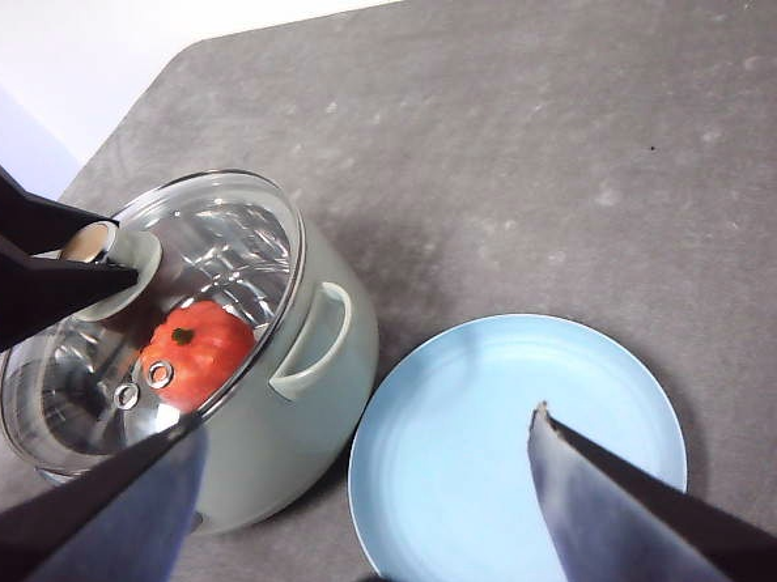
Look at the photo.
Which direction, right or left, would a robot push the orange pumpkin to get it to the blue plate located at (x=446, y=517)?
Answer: right
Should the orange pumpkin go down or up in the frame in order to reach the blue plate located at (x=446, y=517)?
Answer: down
